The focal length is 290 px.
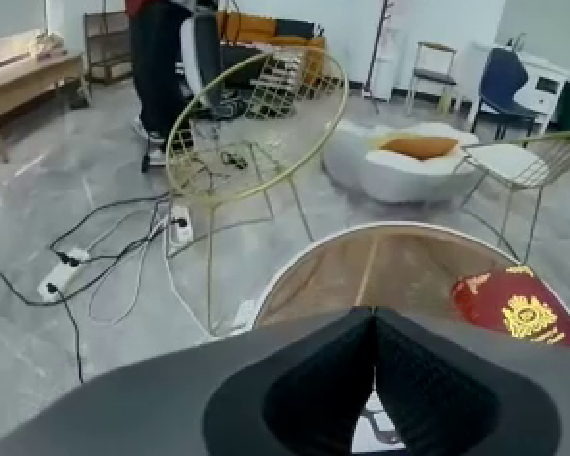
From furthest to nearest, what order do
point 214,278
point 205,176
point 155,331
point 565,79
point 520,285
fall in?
point 565,79 → point 205,176 → point 214,278 → point 155,331 → point 520,285

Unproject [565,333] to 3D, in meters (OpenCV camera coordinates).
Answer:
(0.442, 0.209, 0.345)

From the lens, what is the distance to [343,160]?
4.155 ft

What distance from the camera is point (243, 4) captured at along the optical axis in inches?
99.58

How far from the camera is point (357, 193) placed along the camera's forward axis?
1.46 m

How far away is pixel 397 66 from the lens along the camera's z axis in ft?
8.44

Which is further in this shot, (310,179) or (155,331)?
(310,179)

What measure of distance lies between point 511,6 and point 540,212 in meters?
2.45

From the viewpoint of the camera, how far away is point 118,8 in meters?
2.56

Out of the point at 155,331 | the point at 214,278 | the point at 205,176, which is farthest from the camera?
the point at 205,176

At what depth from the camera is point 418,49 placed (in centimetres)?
213.3

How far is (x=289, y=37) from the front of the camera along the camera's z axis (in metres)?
2.52

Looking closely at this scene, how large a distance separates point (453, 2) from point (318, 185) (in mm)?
2461

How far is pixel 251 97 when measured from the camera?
2122 mm

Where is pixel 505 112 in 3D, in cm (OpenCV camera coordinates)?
(152.3, -77.4, 153.8)

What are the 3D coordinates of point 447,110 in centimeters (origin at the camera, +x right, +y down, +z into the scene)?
(165.8, -119.5, 251.9)

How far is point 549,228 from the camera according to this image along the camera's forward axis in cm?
120.8

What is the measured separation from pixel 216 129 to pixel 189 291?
1.26m

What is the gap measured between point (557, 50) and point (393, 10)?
7.038 ft

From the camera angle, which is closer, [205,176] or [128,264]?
[128,264]

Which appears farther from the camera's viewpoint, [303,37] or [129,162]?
[303,37]

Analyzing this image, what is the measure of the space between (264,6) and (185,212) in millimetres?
2489

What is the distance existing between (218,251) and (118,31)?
3071 millimetres
